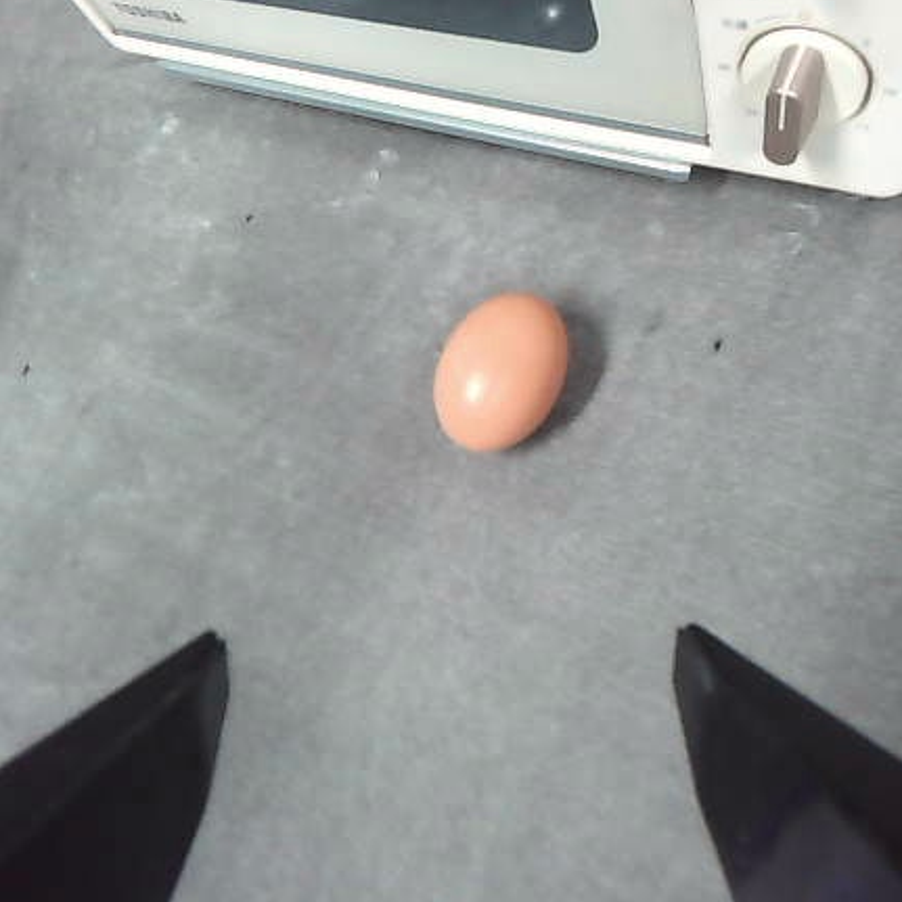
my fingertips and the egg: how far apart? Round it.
0.20 m
